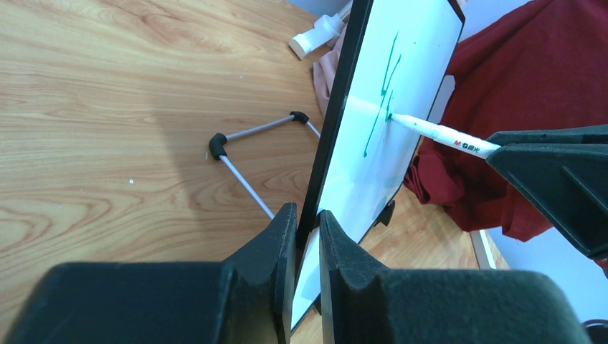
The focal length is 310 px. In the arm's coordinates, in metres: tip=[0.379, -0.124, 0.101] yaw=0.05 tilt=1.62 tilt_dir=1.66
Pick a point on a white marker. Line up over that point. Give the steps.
White marker: pixel (442, 134)
Spot straight below the gripper: (308, 213)
Gap right in the image ≈ 0.054 m
Gap up in the image ≈ 0.053 m
Image right, in the arm's axes = (cos(yaw), sin(yaw)) = (cos(0.05), sin(0.05)) = (0.999, 0.050)
Image up, in the arm's axes = (-sin(yaw), cos(yaw)) = (-0.050, 0.999)
Move = gap right * image right + gap up * image up = 0.054 * (0.999, 0.050) + 0.053 * (-0.050, 0.999) = (0.051, 0.056) m
New position = tip + move = (0.379, -0.124) + (0.051, 0.056) = (0.430, -0.068) m
Distance to move = sqrt(0.051^2 + 0.056^2) = 0.076 m
Already lined up (within 0.02 m)? 0.076 >= 0.02, so no
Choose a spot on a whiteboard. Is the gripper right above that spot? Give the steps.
Whiteboard: pixel (410, 32)
Spot straight below the gripper: (308, 213)
Gap right in the image ≈ -0.001 m
Gap up in the image ≈ 0.069 m
Image right, in the arm's axes = (cos(yaw), sin(yaw)) = (cos(0.05), sin(0.05)) = (0.999, 0.050)
Image up, in the arm's axes = (-sin(yaw), cos(yaw)) = (-0.050, 0.999)
Move = gap right * image right + gap up * image up = -0.001 * (0.999, 0.050) + 0.069 * (-0.050, 0.999) = (-0.004, 0.069) m
New position = tip + move = (0.379, -0.124) + (-0.004, 0.069) = (0.375, -0.055) m
Distance to move = sqrt((-0.004)^2 + 0.069^2) = 0.069 m
Lined up (within 0.02 m)? 0.069 >= 0.02, so no
